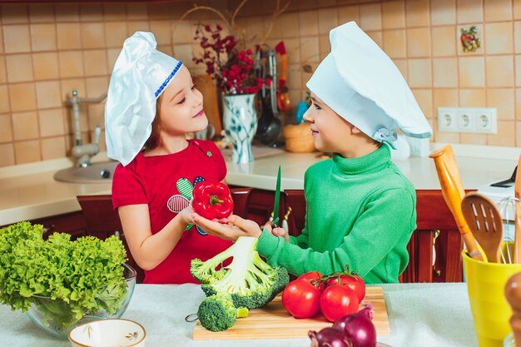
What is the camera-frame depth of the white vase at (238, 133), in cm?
284.8
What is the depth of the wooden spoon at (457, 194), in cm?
103.9
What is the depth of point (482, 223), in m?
0.912
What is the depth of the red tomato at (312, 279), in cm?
123.3
